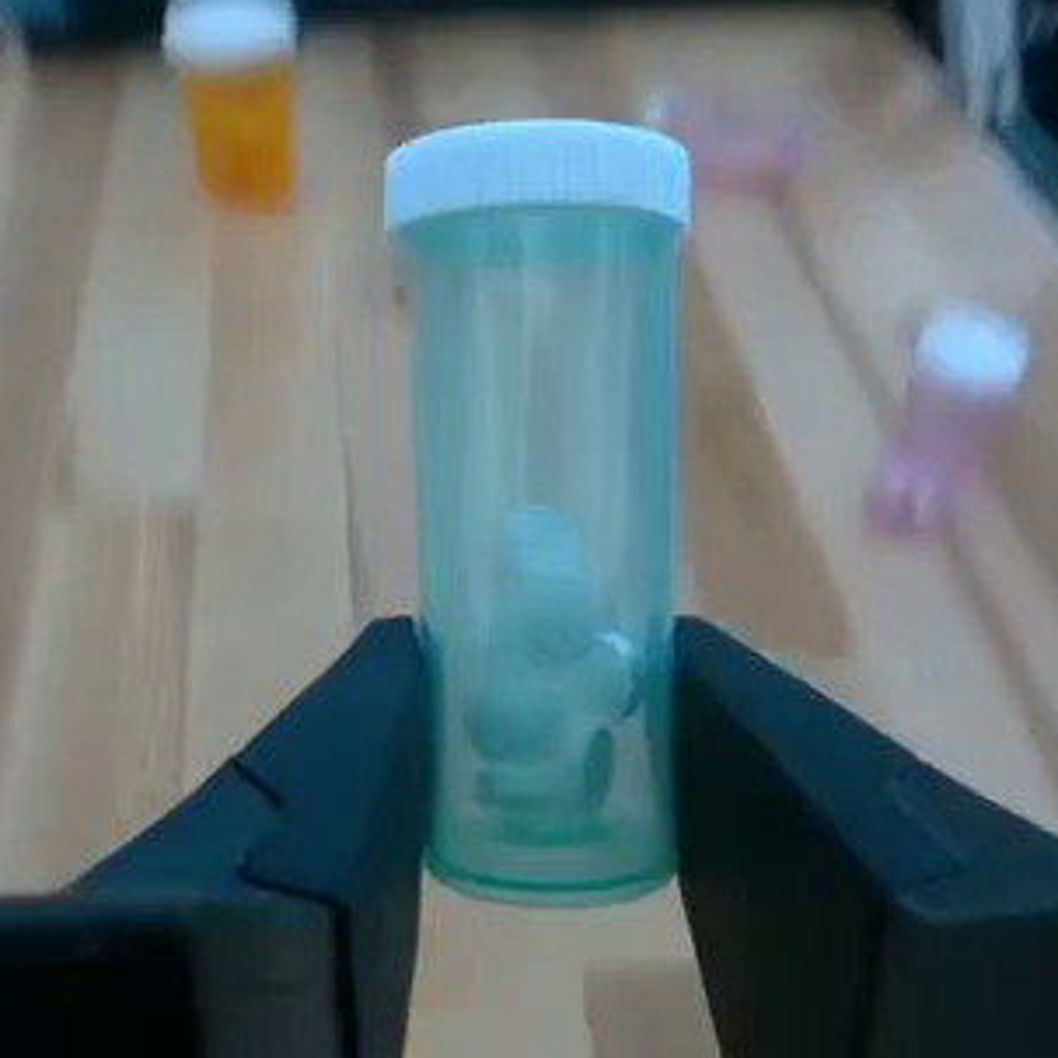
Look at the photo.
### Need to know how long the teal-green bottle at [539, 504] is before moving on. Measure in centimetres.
6.6 cm

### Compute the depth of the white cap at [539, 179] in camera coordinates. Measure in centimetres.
9.5 cm

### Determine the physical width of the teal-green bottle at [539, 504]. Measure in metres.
0.023 m

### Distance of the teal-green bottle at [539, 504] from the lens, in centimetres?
9.6 cm

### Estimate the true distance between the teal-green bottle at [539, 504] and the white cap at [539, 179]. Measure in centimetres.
2.7 cm

